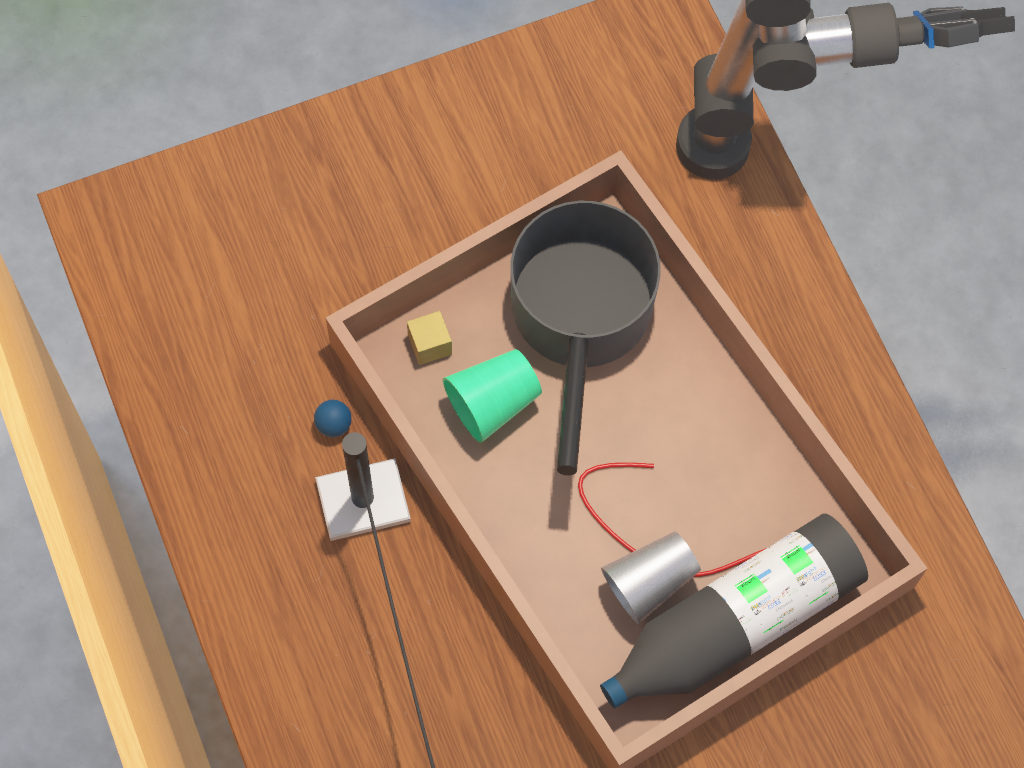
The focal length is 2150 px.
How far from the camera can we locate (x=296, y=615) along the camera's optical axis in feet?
7.795

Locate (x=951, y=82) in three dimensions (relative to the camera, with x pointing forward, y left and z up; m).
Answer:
(3.652, -0.746, 0.512)

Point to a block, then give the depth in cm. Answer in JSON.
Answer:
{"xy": [429, 337], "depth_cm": 245.4}

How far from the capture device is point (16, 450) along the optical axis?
6.634 ft

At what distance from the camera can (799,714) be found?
2.343 m

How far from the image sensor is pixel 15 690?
3244mm

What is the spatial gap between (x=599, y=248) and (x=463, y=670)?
531mm

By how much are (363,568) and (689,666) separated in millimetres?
385

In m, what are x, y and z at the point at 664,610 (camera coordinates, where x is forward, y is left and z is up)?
(2.381, -0.169, -0.250)

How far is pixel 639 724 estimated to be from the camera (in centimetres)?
233.3

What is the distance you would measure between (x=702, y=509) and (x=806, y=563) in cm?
16.1

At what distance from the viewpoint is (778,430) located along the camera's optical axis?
2461 millimetres

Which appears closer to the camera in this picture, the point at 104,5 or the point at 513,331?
the point at 513,331

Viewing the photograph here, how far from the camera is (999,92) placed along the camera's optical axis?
364.7cm

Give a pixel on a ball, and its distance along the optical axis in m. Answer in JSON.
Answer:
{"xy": [332, 418], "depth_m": 2.418}

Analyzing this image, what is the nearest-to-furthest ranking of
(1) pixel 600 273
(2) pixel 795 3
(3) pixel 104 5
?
(2) pixel 795 3 < (1) pixel 600 273 < (3) pixel 104 5

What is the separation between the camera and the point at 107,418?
134.14 inches

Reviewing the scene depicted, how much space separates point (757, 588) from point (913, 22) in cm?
62.7
